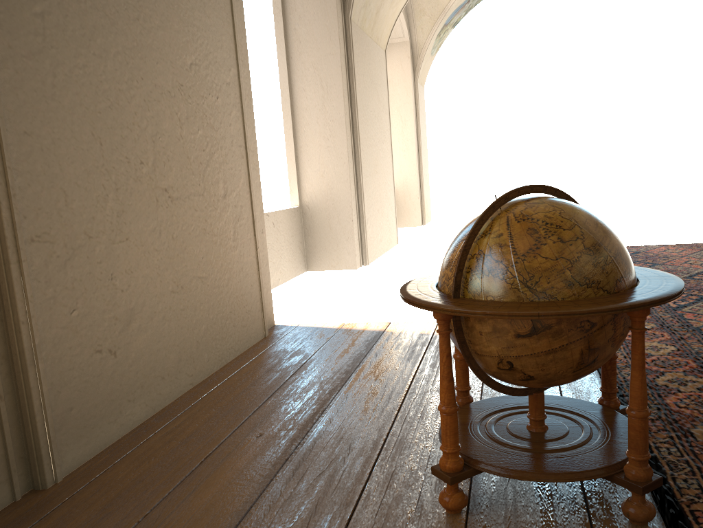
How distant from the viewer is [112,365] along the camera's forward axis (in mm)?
3880

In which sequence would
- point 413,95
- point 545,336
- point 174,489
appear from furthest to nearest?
point 413,95 → point 174,489 → point 545,336

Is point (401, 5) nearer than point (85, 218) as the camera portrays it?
No

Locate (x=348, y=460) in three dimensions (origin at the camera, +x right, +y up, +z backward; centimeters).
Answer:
(-2, -102, -337)

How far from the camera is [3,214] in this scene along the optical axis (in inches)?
121

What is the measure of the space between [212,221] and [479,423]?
10.0 feet

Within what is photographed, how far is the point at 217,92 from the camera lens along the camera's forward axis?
5436 millimetres

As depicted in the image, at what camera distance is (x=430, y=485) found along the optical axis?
10.00ft

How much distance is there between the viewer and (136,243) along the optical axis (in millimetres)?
4175

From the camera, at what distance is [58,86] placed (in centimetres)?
350

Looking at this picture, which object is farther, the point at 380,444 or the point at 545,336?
the point at 380,444

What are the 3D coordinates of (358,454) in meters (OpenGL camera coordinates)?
(0.04, -1.00, -3.44)

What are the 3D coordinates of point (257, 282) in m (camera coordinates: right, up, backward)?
(-0.95, -0.07, -6.14)

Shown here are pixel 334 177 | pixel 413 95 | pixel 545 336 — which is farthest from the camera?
pixel 413 95

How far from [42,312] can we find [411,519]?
223 centimetres

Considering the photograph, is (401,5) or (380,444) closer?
(380,444)

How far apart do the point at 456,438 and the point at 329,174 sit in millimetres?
7977

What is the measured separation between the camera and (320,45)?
9.94 meters

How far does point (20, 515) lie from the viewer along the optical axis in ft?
10.0

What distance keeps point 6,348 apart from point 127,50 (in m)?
2.16

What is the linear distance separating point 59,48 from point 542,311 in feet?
10.0

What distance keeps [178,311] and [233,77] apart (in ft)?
7.89

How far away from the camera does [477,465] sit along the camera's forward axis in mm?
2738
